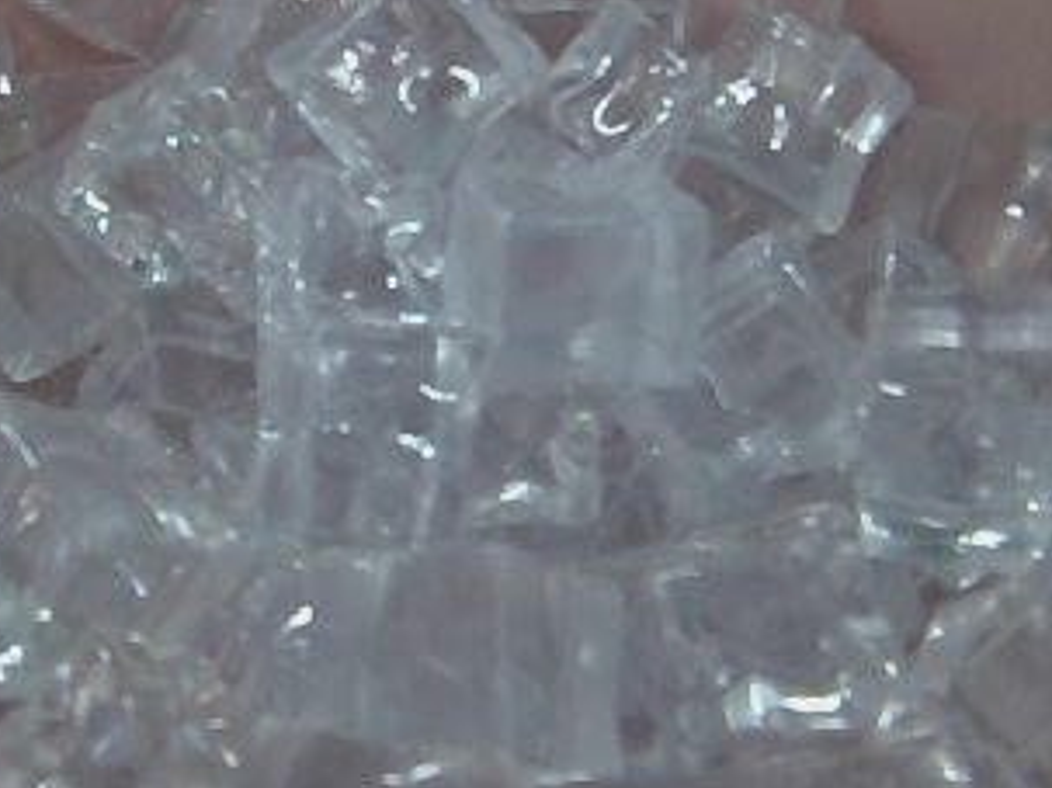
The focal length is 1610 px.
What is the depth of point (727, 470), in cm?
17.9
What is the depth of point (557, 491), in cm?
17.6
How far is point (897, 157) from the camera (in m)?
0.224
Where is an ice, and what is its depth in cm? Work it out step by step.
Pixel: (963, 473)
Opposite edges: (963, 293), (963, 584)
Size in pixels = 584 - 293 = 291 px
Real size: about 3.2 cm
Depth = focal length * real size / size in pixels = 1610 * 3.2 / 291 = 17.7 cm
